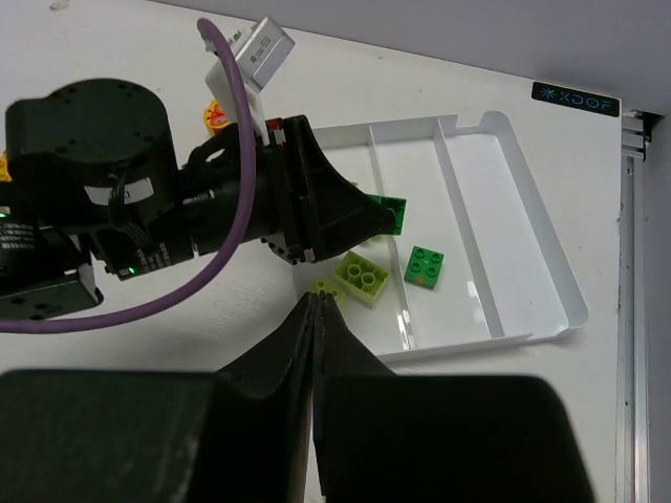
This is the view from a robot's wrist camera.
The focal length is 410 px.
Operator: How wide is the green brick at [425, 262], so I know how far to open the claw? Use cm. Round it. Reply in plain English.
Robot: That'd be about 3 cm.
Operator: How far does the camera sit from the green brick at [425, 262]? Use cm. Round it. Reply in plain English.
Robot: I'd say 41 cm.
